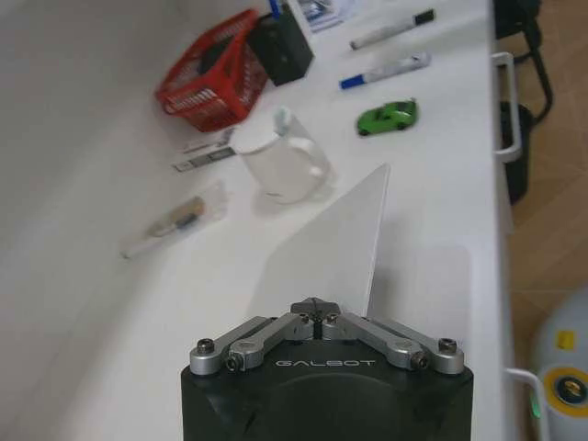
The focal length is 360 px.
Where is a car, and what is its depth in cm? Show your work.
Pixel: (386, 116)
Edge pixels: (357, 123), (417, 112)
Size in the image = sqrt((417 - 357)^2 + (123 - 112)^2) = 61 px
Actual size ≈ 8.7 cm
Depth = focal length * actual size / size in the image = 360 * 8.7 / 61 = 51.3 cm
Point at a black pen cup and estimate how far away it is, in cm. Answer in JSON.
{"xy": [282, 50], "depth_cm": 73.0}
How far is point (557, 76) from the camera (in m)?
1.30
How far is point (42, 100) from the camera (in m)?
0.59
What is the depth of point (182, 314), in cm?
50.6
